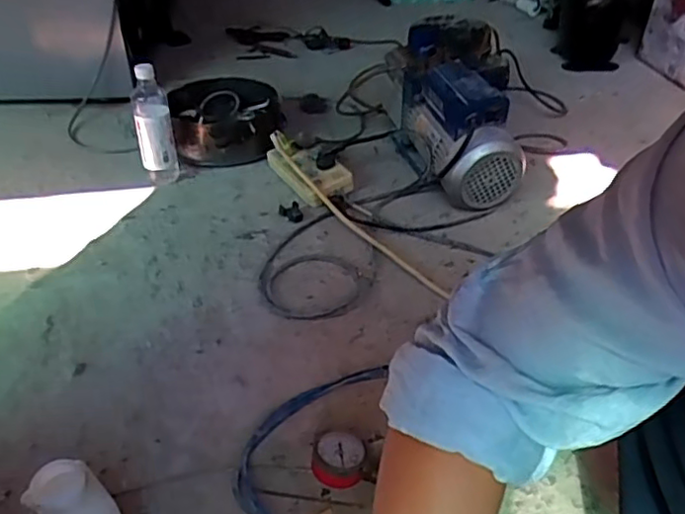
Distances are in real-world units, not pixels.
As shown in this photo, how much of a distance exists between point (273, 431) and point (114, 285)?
382mm

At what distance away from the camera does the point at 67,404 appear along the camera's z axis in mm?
775

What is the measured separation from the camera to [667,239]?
253mm

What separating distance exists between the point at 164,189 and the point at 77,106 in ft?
1.392

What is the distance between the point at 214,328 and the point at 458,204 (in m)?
0.487

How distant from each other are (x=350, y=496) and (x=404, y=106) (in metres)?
0.751

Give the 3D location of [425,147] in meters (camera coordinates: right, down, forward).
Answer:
(0.149, -0.196, 1.114)

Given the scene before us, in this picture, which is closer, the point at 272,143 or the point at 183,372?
the point at 183,372

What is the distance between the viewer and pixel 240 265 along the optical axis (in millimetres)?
1006

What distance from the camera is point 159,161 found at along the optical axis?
1147mm

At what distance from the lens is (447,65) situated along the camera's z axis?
1.123 meters

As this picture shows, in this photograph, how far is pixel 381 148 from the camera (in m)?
1.298

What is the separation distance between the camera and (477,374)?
0.339m

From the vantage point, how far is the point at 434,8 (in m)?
2.089

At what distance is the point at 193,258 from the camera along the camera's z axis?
39.70 inches

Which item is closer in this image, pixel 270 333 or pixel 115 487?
pixel 115 487

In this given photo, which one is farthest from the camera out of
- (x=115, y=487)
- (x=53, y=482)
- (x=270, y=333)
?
(x=270, y=333)

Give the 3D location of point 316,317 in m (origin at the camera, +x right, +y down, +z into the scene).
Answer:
(-0.037, 0.088, 0.906)

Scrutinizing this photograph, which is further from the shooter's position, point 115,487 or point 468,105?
point 468,105

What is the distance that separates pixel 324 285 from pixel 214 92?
0.573 metres

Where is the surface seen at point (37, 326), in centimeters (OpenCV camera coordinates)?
(-43.4, 9.9, 88.7)

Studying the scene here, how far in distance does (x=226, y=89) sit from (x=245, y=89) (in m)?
0.043

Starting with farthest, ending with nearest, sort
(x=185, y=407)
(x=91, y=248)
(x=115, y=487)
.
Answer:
(x=91, y=248)
(x=185, y=407)
(x=115, y=487)
